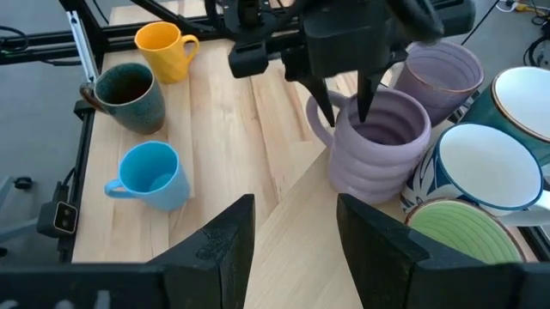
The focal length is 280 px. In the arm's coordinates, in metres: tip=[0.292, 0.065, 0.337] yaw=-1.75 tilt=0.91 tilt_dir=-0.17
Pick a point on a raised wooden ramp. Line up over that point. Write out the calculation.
Raised wooden ramp: at (300, 232)
Spot straight below the gripper: (284, 279)
Offset right in the picture ≈ 0.018 m
Offset up in the picture ≈ 0.050 m
Picture right, in the arm's axes = (cos(yaw), sin(yaw)) = (cos(-1.75), sin(-1.75)) = (-0.178, -0.984)
Picture up, in the arm's axes = (-sin(yaw), cos(yaw)) = (0.984, -0.178)
Move = offset right * picture right + offset up * picture up = 0.018 * (-0.178, -0.984) + 0.050 * (0.984, -0.178) = (0.046, -0.027) m
Target = tip + move = (0.292, 0.065) + (0.046, -0.027) = (0.338, 0.038) m
Distance to move = sqrt(0.046^2 + (-0.027)^2) = 0.053 m
Lined up before the move (within 0.02 m)? 0.053 >= 0.02, so no
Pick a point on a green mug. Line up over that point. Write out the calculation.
Green mug: at (451, 236)
Spot straight below the gripper: (284, 279)
Offset right in the picture ≈ 0.147 m
Offset up in the picture ≈ 0.027 m
Picture right, in the arm's axes = (cos(yaw), sin(yaw)) = (cos(-1.75), sin(-1.75)) = (-0.178, -0.984)
Picture up, in the arm's axes = (-sin(yaw), cos(yaw)) = (0.984, -0.178)
Move = offset right * picture right + offset up * picture up = 0.147 * (-0.178, -0.984) + 0.027 * (0.984, -0.178) = (0.000, -0.149) m
Target = tip + move = (0.292, 0.065) + (0.000, -0.149) = (0.292, -0.084) m
Distance to move = sqrt(0.000^2 + (-0.149)^2) = 0.149 m
Lined up before the move (within 0.02 m)? 0.149 >= 0.02, so no
